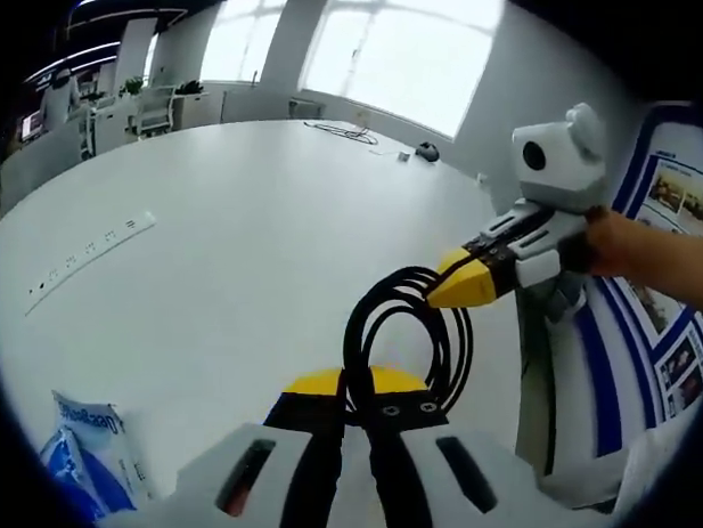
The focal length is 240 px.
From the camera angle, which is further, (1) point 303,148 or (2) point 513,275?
(1) point 303,148

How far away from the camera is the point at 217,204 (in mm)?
346

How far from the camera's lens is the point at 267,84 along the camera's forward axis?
6.931 ft

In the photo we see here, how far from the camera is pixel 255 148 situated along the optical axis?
60.5 cm

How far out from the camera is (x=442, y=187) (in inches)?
33.37

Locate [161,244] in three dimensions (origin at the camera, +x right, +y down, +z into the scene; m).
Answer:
(-0.254, -0.025, 0.245)

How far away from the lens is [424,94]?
162.4 cm

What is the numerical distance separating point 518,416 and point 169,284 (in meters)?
0.444

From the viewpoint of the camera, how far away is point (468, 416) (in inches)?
7.64

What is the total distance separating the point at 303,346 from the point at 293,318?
1.30 inches

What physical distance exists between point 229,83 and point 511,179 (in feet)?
11.809

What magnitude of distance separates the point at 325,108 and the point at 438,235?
218.9cm

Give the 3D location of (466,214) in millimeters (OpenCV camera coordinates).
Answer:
(359, -153, 678)

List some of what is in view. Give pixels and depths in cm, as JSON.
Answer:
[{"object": "white tabletop", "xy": [247, 230], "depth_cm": 32.1}]

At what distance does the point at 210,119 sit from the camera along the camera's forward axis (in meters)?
2.324

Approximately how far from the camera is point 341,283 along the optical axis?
0.297 m

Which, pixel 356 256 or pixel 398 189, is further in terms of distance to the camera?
pixel 398 189

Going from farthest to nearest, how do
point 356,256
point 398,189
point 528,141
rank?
point 398,189, point 356,256, point 528,141
